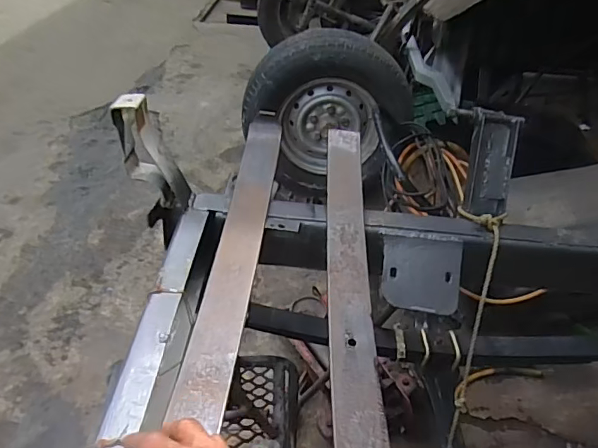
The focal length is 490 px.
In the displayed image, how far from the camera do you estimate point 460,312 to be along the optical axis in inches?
49.79

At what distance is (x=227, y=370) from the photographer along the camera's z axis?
2.093 feet

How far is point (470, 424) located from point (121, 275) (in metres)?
1.31

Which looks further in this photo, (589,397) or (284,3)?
(284,3)

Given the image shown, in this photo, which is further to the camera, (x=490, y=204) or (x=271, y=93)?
(x=271, y=93)

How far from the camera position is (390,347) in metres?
1.10

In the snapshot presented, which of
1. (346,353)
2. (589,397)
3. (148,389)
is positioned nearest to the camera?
(148,389)

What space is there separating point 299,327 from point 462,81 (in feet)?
3.22

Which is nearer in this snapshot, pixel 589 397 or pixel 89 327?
pixel 589 397

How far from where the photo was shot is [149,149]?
794 mm

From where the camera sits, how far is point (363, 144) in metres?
1.65

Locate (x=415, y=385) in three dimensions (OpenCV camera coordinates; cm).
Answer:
(33.8, 46.9, 140.3)

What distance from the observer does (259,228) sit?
0.84m

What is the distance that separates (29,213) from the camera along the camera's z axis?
2128 mm

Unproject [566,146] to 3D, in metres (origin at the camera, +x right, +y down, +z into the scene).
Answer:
(1.293, -0.374, 2.280)

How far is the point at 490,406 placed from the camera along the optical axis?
1.45 metres

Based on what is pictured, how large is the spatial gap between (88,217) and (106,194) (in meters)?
0.14

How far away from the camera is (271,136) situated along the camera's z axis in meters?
0.97

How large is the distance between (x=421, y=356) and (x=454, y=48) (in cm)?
102.3

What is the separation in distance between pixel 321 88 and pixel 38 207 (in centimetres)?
135.6

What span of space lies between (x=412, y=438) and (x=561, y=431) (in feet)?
1.46

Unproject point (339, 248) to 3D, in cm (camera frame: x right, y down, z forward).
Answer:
(6.9, 4.1, 82.6)

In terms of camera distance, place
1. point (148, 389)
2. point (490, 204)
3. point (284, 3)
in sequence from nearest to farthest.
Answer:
point (148, 389) < point (490, 204) < point (284, 3)
